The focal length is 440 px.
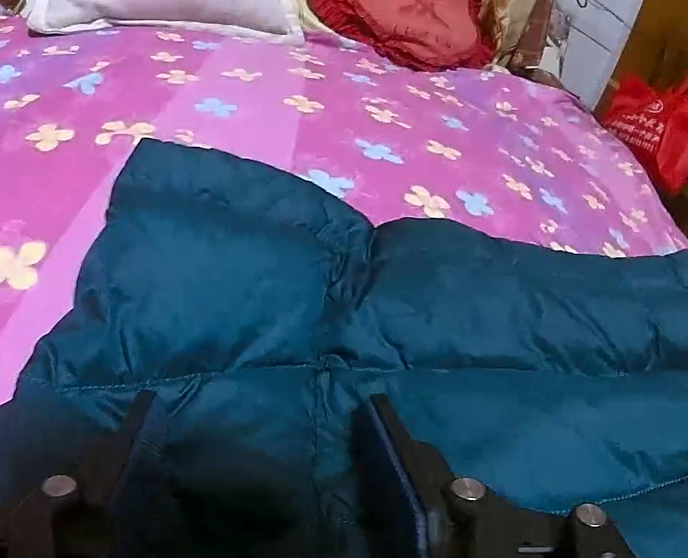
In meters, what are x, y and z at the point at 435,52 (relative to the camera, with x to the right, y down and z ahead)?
(0.206, -0.465, 0.823)

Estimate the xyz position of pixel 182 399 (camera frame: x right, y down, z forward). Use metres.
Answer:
(-0.050, 0.038, 0.130)

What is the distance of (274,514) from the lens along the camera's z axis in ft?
0.361

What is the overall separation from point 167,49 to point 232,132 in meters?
0.226

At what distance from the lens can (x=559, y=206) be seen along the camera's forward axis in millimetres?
447

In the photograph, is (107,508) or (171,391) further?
(171,391)

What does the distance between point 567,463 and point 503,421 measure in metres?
0.035

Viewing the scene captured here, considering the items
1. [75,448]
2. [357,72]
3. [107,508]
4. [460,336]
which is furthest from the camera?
[357,72]

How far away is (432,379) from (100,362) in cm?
11.9

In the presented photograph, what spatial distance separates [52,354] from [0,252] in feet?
0.324

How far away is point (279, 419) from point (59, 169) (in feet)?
0.722

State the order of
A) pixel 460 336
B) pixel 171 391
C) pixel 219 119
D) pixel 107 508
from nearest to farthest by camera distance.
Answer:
pixel 107 508 < pixel 171 391 < pixel 460 336 < pixel 219 119

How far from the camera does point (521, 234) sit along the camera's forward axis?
36.2 centimetres

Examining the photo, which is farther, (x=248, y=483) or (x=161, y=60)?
(x=161, y=60)

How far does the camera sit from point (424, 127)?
46.9 centimetres

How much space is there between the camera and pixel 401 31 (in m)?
0.793

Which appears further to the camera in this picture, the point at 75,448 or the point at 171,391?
the point at 171,391

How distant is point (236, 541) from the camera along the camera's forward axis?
102mm

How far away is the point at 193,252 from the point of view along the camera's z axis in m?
0.152

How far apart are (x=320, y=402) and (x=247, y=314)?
0.039 metres

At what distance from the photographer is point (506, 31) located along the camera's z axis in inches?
34.02

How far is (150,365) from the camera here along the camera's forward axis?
0.134 metres

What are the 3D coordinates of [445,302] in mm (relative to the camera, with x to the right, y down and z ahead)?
(41, 9, 176)
